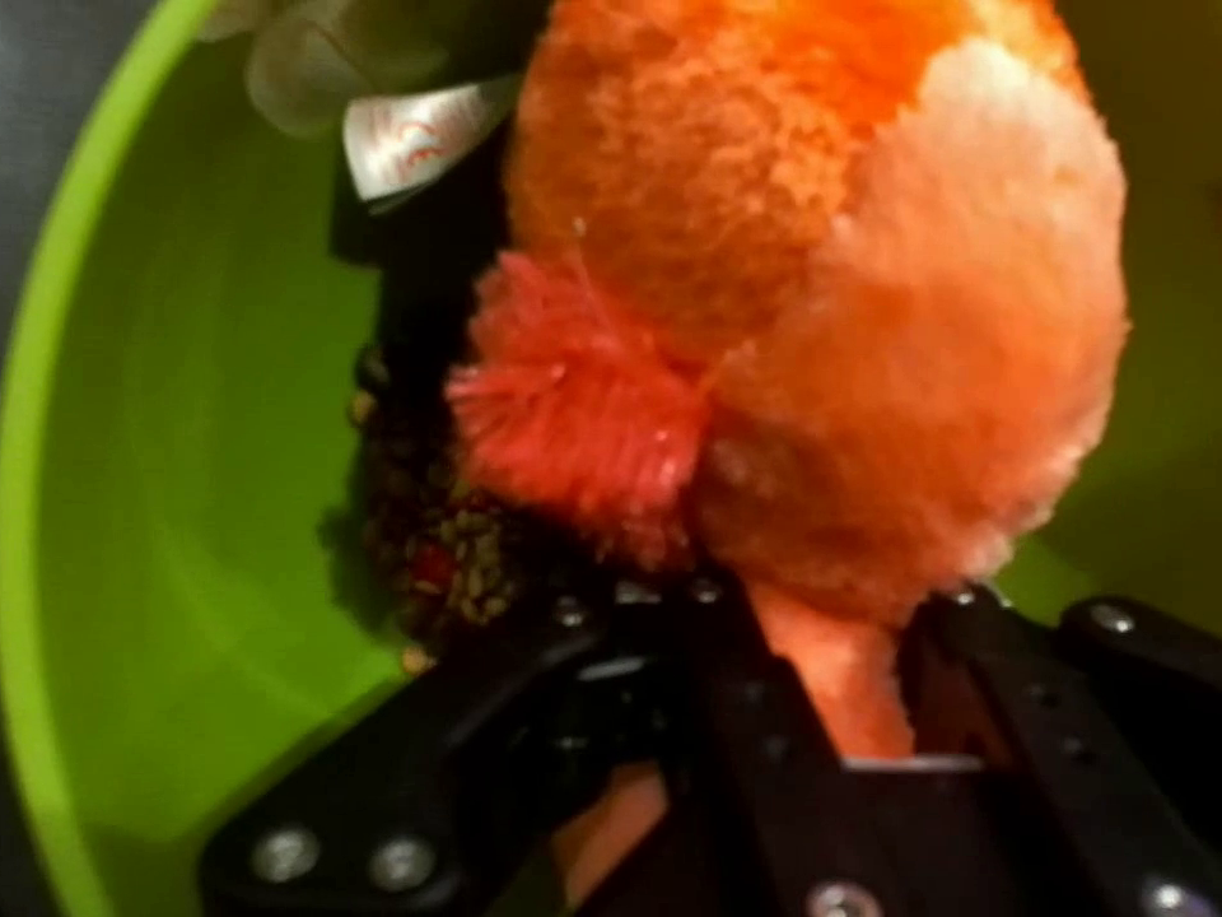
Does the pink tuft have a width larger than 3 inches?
nope
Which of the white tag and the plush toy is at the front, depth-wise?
plush toy
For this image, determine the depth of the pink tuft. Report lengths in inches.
4.7
